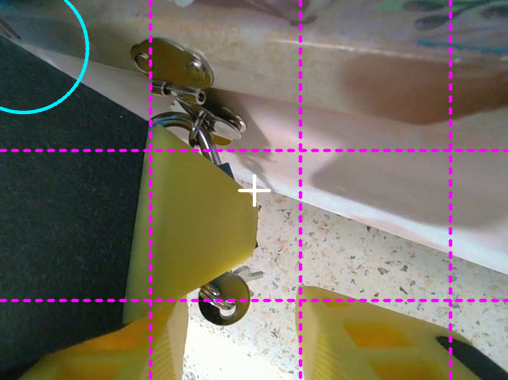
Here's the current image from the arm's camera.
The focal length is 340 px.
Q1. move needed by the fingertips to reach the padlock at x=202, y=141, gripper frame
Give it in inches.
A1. The padlock at x=202, y=141 is 0.5 inches to the left, 1.5 inches up and 1.1 inches forward.

